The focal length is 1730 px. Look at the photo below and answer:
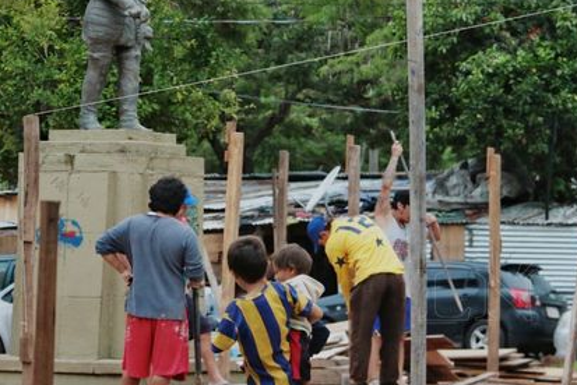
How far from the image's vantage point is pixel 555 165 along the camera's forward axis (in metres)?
30.7

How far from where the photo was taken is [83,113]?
1542cm

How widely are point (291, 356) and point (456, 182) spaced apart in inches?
941

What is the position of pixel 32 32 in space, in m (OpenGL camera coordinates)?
(-3.86, 2.41, -26.22)

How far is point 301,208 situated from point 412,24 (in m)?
17.4

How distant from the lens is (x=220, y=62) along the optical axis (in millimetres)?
28171

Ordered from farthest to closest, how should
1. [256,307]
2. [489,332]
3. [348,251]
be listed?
[489,332] → [348,251] → [256,307]

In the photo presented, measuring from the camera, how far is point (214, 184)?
113ft

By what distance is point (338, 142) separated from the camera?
4089 centimetres

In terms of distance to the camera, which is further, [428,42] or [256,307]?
[428,42]

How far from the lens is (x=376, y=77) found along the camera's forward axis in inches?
1327

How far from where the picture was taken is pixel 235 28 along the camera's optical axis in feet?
104

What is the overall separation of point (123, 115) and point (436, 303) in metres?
9.60

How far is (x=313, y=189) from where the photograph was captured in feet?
104

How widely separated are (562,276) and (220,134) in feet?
29.9

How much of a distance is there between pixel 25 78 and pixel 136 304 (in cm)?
1546

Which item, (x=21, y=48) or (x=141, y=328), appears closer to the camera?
(x=141, y=328)

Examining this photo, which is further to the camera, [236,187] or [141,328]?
[236,187]

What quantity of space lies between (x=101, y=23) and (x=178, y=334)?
4.52 m

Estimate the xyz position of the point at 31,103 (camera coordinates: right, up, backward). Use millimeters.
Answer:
(-3943, 1361, -26663)

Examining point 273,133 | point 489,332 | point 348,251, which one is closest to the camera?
point 348,251

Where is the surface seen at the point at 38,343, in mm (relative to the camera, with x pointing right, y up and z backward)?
(-829, -503, -5768)

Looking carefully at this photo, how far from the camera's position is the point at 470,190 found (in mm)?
32101
